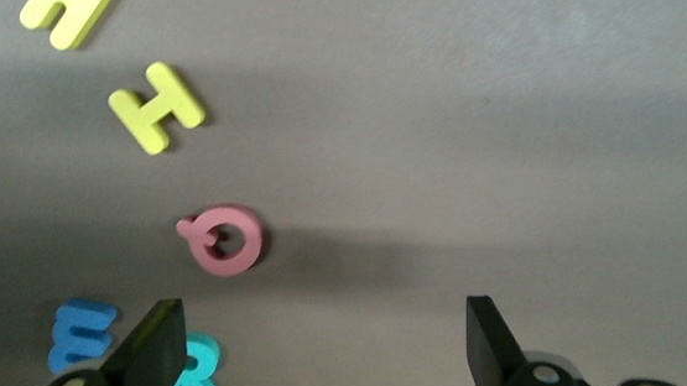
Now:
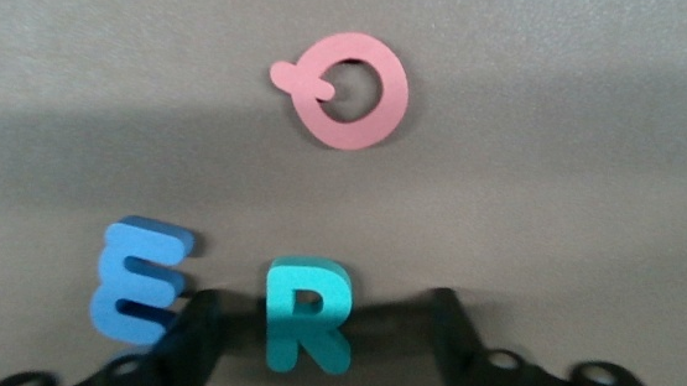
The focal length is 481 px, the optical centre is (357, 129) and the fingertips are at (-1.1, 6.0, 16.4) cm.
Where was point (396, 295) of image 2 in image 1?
[249, 362]
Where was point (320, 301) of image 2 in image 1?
[196, 363]
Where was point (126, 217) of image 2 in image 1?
[69, 300]
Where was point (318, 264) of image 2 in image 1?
[197, 339]
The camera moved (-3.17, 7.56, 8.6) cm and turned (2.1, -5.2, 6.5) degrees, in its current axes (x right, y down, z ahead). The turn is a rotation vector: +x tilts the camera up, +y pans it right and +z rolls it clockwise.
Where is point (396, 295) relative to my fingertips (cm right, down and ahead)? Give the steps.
Same point in image 1: (249, 362)
Lens distortion: small
Without the rotation = (249, 362) rotated by (-2.1, 5.2, -6.5) degrees = (320, 389)
Disparity in y = 389 - 295 = 94 px
Pixels from centre = 389 - 129 = 260 px
Depth = (focal length * move down - pixels from centre * move ahead) / disparity = (481 * 7.56 - 260 * 8.6) / 94 = (3636.36 - 2236) / 94 = 1400.36 / 94 = 14.9 cm
Right of the camera = (x - centre x) * depth / focal length = (396 - 357) * 14.9 / 481 = 1.2 cm
Down from the camera = (y - centre y) * depth / focal length = (295 - 129) * 14.9 / 481 = 5.1 cm
Offset = (right, down, depth) - fingertips = (1.2, 5.1, 14.9) - (-1.1, 6.0, 16.4) = (2.3, -0.9, -1.5) cm
Between the fingers? maybe
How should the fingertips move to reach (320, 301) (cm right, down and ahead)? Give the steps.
Same point in image 1: (196, 363)
Lens distortion: small
Without the rotation = (196, 363) rotated by (-2.1, 5.2, -6.5) degrees = (269, 394)
Disparity in y = 394 - 301 = 93 px
Pixels from centre = 394 - 129 = 265 px
Depth = (focal length * move down - pixels from centre * move ahead) / disparity = (481 * 7.56 - 265 * 8.6) / 93 = (3636.36 - 2279) / 93 = 1357.36 / 93 = 14.6 cm
Right of the camera = (x - centre x) * depth / focal length = (320 - 357) * 14.6 / 481 = -1.1 cm
Down from the camera = (y - centre y) * depth / focal length = (301 - 129) * 14.6 / 481 = 5.2 cm
Offset = (right, down, depth) - fingertips = (-1.1, 5.2, 14.6) - (-1.1, 6.0, 16.4) = (0.0, -0.8, -1.8) cm
Between the fingers? yes
